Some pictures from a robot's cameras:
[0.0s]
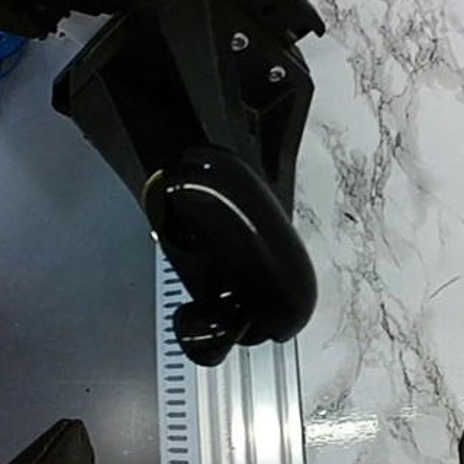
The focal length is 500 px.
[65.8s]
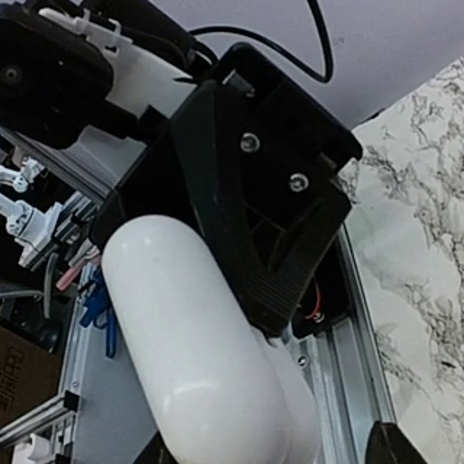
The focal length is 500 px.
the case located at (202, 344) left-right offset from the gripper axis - 1.3 centimetres left
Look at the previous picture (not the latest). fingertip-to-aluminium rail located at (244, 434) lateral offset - 2.3 centimetres left
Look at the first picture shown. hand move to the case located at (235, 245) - 0.9 centimetres left, 3.1 centimetres up, 3.1 centimetres forward
